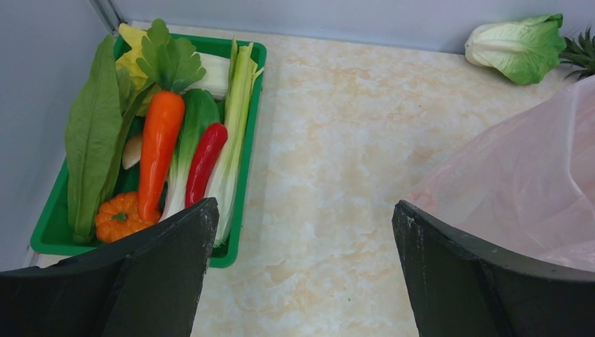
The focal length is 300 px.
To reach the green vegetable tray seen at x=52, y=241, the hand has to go left.
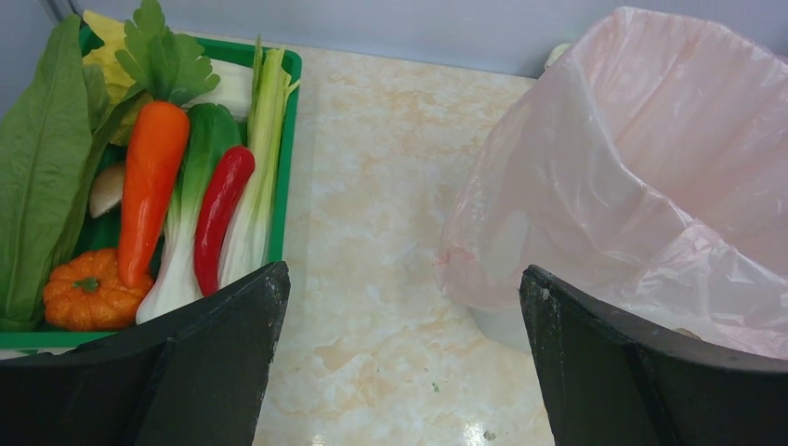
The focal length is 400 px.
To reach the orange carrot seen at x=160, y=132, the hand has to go left.
